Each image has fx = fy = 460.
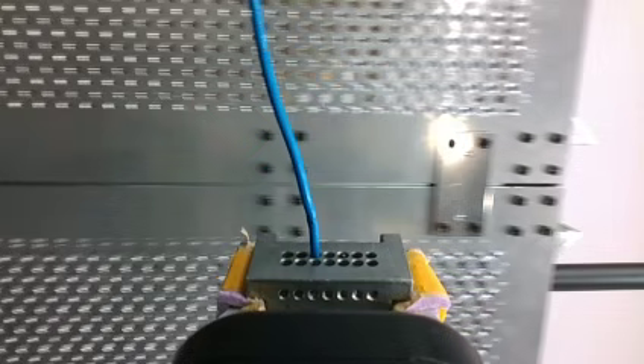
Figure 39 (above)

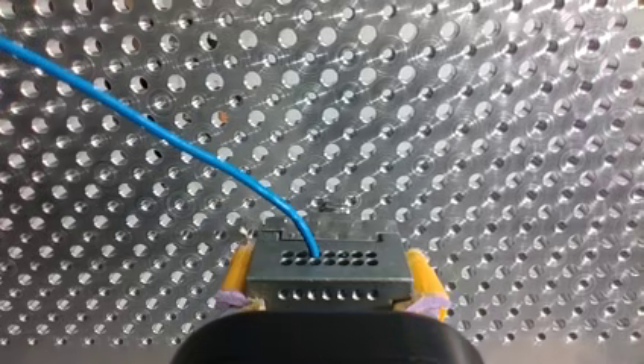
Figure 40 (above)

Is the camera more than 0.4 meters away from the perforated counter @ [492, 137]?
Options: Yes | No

No

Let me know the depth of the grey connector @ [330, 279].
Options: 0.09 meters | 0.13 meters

0.13 meters

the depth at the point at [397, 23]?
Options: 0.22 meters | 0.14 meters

0.22 meters

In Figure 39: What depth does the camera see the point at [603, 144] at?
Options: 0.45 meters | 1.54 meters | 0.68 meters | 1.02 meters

0.45 meters

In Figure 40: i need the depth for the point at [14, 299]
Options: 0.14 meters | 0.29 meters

0.29 meters

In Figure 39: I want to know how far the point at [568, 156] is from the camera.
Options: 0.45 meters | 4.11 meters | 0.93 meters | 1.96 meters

0.45 meters

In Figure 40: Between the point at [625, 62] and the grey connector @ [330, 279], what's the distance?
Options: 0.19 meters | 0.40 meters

0.19 meters

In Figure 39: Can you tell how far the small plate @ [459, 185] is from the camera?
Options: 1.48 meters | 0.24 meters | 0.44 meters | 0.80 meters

0.44 meters

